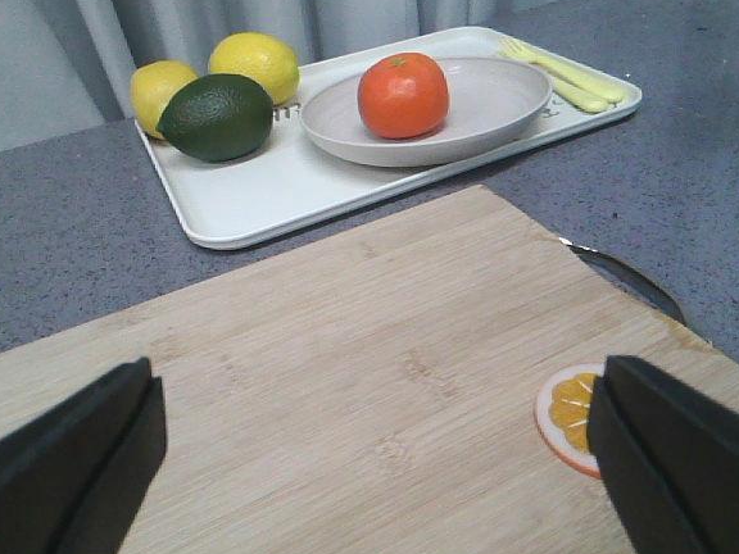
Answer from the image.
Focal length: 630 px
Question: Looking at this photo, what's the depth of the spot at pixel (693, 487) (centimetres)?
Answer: 8.5 cm.

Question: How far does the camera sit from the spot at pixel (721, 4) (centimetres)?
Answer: 70.0 cm.

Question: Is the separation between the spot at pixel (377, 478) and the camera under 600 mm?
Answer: Yes.

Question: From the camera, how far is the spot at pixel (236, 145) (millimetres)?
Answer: 472 mm.

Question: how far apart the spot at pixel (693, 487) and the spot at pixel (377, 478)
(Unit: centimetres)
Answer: 17.5 cm.

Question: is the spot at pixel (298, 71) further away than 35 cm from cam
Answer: Yes.

